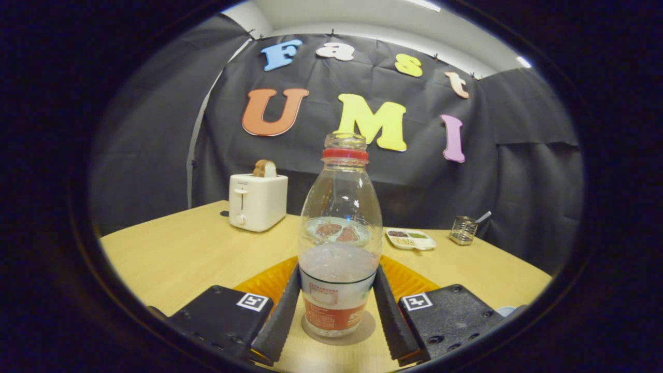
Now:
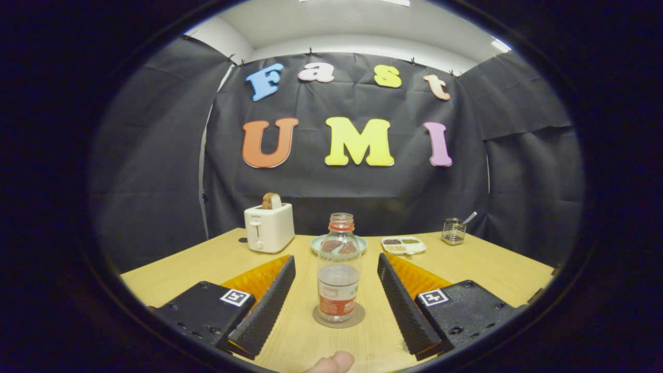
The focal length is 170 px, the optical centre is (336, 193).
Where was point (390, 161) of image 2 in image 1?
[402, 147]
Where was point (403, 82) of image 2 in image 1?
[423, 73]
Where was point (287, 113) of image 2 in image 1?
[298, 84]
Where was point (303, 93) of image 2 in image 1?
[319, 68]
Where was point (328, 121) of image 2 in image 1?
[341, 97]
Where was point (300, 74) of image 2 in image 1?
[318, 51]
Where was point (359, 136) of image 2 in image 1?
[372, 116]
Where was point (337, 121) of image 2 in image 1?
[350, 98]
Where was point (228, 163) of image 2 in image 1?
[225, 129]
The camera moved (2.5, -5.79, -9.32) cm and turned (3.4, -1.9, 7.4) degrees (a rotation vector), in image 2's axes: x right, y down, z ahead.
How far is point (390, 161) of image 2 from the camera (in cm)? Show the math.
Match in image 1: (402, 147)
Lens distortion: too large to triangulate
Estimated depth ≈ 81.9 cm
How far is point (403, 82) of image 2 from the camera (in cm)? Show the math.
Match in image 1: (423, 73)
Lens distortion: too large to triangulate
Estimated depth ≈ 84.0 cm
